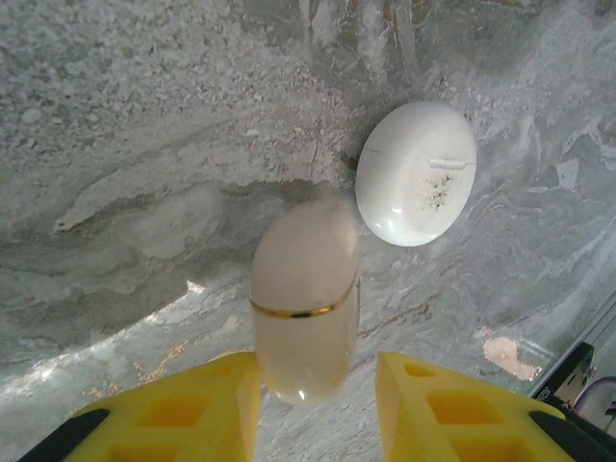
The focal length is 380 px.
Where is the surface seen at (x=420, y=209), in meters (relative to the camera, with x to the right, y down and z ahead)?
(0.035, -0.007, 0.122)

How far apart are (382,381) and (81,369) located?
0.249 ft

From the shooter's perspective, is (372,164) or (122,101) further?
(372,164)

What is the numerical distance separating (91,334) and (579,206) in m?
0.29

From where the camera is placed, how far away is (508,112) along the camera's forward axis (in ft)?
0.56

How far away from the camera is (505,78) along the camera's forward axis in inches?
6.35

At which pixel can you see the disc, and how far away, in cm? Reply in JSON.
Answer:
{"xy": [416, 173], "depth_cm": 11.6}

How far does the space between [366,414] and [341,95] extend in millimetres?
148

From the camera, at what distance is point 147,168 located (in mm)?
90

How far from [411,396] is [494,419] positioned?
14 mm

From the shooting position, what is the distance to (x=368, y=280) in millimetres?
151

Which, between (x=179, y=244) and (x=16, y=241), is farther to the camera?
(x=179, y=244)

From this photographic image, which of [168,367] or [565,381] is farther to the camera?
[565,381]

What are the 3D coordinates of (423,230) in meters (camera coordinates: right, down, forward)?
(0.038, 0.000, 0.129)

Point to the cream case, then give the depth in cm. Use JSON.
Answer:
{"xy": [303, 298], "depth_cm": 7.6}

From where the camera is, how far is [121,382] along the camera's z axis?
0.340 ft

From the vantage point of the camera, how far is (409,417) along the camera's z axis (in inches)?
2.44

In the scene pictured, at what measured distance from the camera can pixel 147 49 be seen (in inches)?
3.23

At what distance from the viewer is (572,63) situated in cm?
19.0
